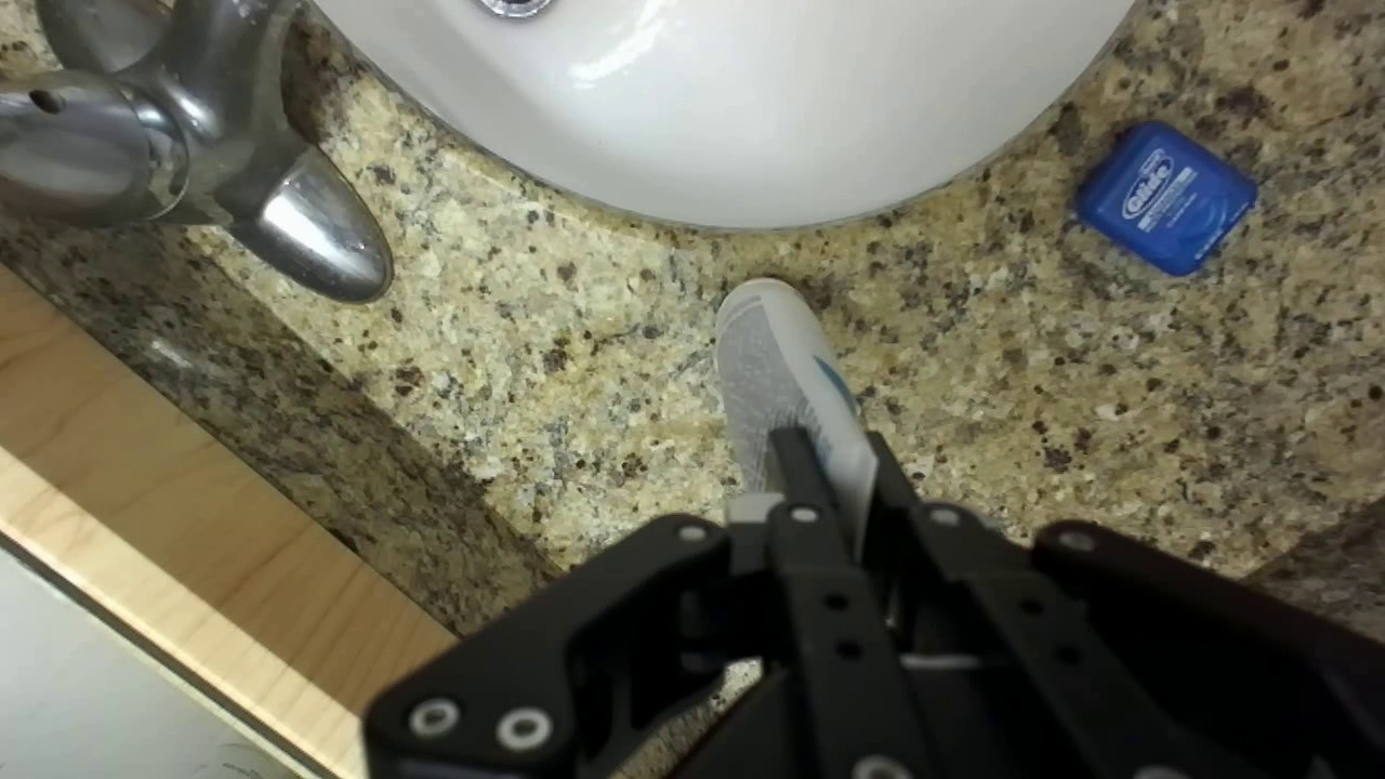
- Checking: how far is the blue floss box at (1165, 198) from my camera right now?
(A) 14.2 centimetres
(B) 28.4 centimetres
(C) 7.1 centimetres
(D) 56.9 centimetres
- B
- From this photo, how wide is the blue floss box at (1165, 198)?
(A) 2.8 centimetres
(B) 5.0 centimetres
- B
